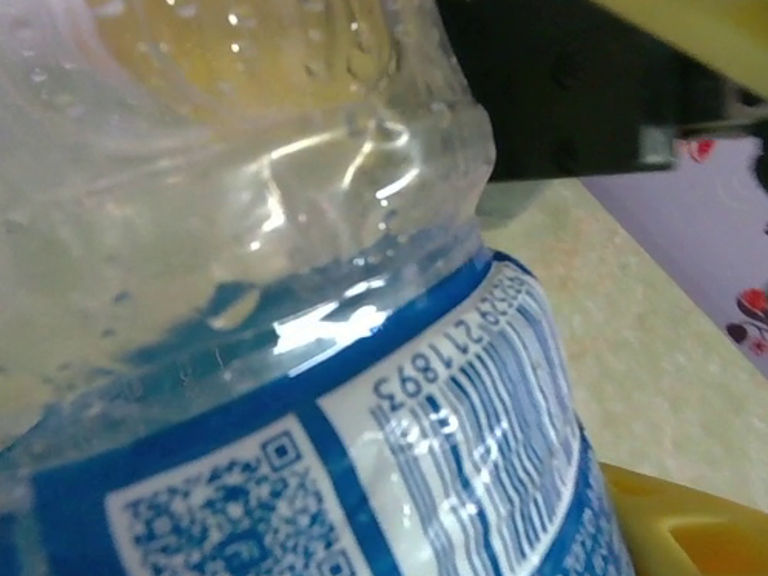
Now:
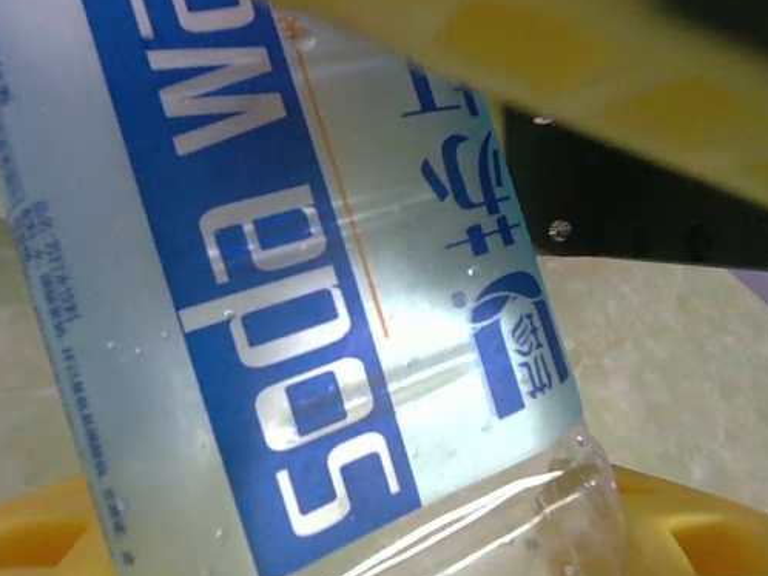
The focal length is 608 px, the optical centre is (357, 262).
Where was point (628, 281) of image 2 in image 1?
[593, 297]
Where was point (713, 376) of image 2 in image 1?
[664, 390]
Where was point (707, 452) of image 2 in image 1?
[654, 459]
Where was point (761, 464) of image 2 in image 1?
[702, 472]
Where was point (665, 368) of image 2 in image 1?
[622, 381]
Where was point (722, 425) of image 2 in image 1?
[670, 435]
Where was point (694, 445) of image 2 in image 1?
[644, 452]
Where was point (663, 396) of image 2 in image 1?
[619, 406]
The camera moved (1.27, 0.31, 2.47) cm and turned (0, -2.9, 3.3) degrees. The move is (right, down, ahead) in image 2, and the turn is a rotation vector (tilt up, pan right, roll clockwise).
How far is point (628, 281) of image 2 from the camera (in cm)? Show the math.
In image 1: (593, 297)
Lens distortion: small
With the camera's turn undone = (593, 297) rotated by (0, 2.9, -3.3) degrees = (631, 283)
Shift in x = 631 − 628 = 3 px, too small to triangulate
Depth by eye ≈ 49.1 cm
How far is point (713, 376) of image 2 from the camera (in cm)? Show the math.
In image 1: (664, 390)
Lens distortion: small
With the camera's turn undone = (664, 390) rotated by (0, 2.9, -3.3) degrees = (711, 374)
Shift in x = 711 − 713 = -2 px, too small to triangulate
Depth by eye ≈ 45.2 cm
